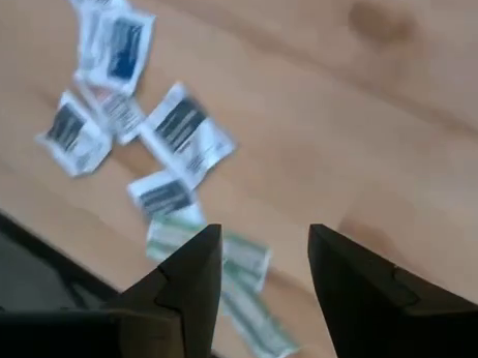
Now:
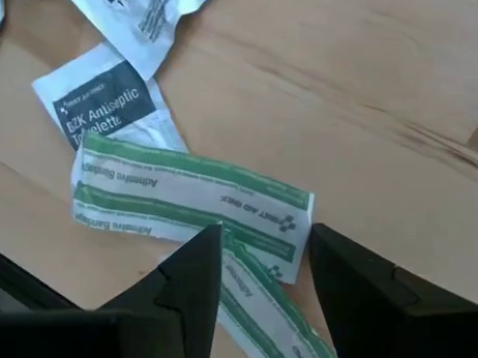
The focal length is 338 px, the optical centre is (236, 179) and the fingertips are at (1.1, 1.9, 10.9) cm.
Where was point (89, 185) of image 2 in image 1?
[157, 240]
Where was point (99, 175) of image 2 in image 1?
[164, 235]
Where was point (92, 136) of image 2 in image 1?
[159, 215]
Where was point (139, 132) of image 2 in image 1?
[183, 214]
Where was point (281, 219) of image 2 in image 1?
[254, 261]
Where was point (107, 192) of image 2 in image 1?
[166, 243]
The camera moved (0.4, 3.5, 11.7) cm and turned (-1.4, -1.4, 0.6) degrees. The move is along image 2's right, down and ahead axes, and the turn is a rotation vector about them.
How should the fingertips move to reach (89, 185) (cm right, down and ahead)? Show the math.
In image 1: (157, 240)
Lens distortion: small
Without the rotation = (157, 240) rotated by (1.4, 1.4, -0.6) degrees = (167, 232)
Parallax in x = 167 - 89 = 78 px
Pixels from centre = 167 - 236 = -69 px
Depth = (focal length * move right - pixels from centre * move ahead) / parallax = (338 * 0.4 - (-69) * 11.7) / 78 = (135.2 - (-807.3)) / 78 = 942.5 / 78 = 12.1 cm
Right of the camera = (x - centre x) * depth / focal length = (89 - 236) * 12.1 / 338 = -5.3 cm
Down from the camera = (y - centre y) * depth / focal length = (185 - 179) * 12.1 / 338 = 0.2 cm
Offset = (right, down, depth) - fingertips = (-5.3, 0.2, 12.1) - (1.1, 1.9, 10.9) = (-6.4, -1.7, 1.2) cm
Between the fingers? no
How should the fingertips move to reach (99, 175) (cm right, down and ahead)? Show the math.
In image 1: (164, 235)
Lens distortion: small
Without the rotation = (164, 235) rotated by (1.4, 1.4, -0.6) degrees = (173, 227)
Parallax in x = 173 - 99 = 74 px
Pixels from centre = 173 - 236 = -63 px
Depth = (focal length * move right - pixels from centre * move ahead) / parallax = (338 * 0.4 - (-63) * 11.7) / 74 = (135.2 - (-737.1)) / 74 = 872.3 / 74 = 11.8 cm
Right of the camera = (x - centre x) * depth / focal length = (99 - 236) * 11.8 / 338 = -4.8 cm
Down from the camera = (y - centre y) * depth / focal length = (175 - 179) * 11.8 / 338 = -0.1 cm
Offset = (right, down, depth) - fingertips = (-4.8, -0.1, 11.8) - (1.1, 1.9, 10.9) = (-5.9, -2.0, 0.9) cm
Between the fingers? no
